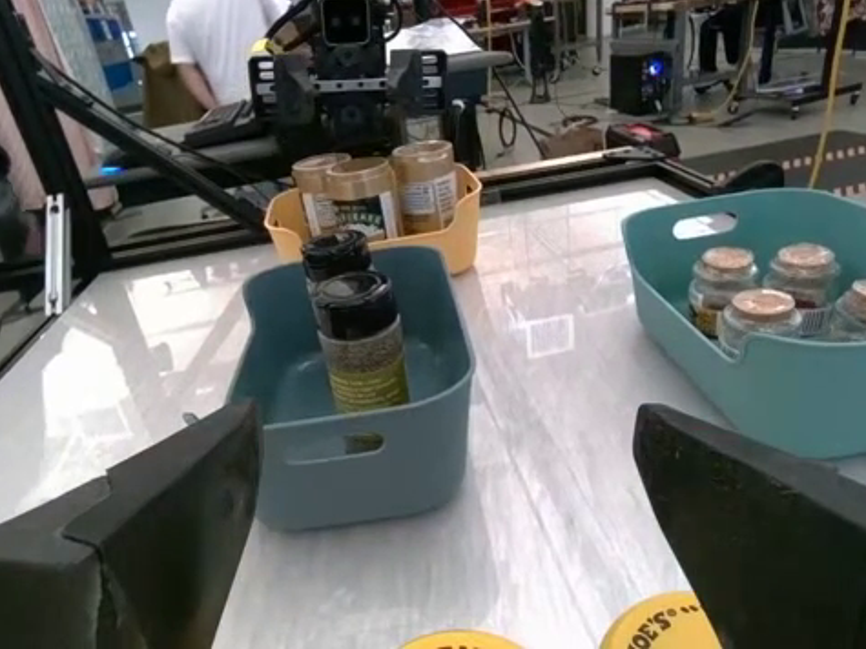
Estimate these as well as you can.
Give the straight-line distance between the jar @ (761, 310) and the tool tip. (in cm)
29.0 cm
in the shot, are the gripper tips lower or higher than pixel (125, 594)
higher
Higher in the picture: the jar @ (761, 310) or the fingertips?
the jar @ (761, 310)
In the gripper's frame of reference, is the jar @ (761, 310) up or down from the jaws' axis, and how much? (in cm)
5.2 cm down
